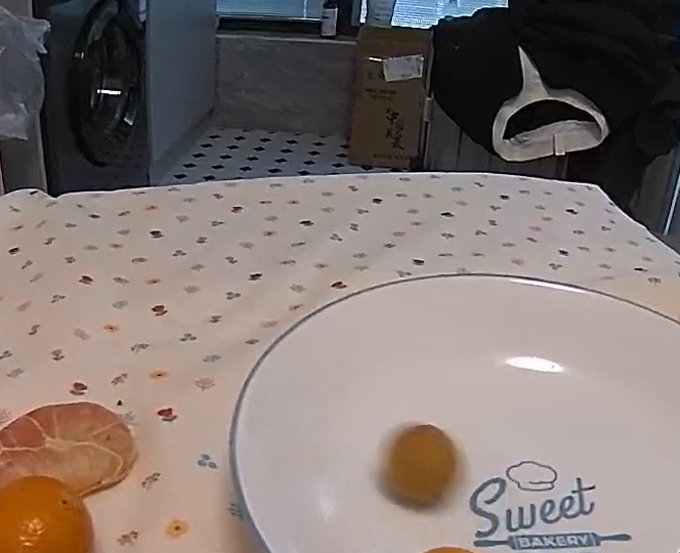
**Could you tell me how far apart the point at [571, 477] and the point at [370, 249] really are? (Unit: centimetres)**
19.6cm

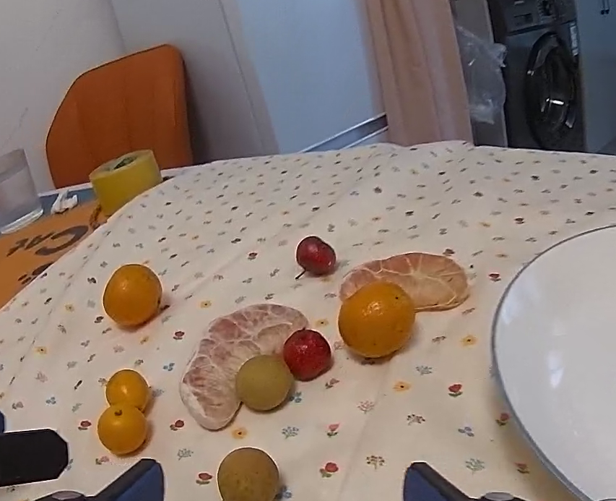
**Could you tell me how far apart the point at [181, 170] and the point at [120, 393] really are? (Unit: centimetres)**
45.7cm

